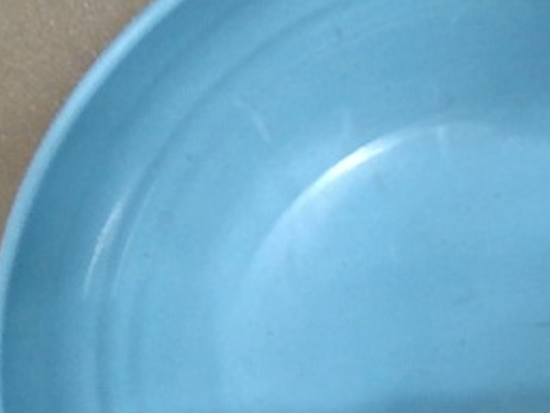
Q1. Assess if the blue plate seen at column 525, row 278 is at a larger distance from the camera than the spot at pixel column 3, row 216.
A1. No

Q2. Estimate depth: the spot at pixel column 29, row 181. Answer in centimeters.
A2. Close to 15.0 cm.

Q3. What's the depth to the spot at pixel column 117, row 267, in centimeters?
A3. Maybe 16.9 cm.

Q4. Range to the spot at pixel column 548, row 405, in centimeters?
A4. It's 16.3 cm away.

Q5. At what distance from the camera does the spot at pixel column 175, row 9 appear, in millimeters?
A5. It's roughly 138 mm from the lens.

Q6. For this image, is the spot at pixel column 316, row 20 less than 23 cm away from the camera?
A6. Yes

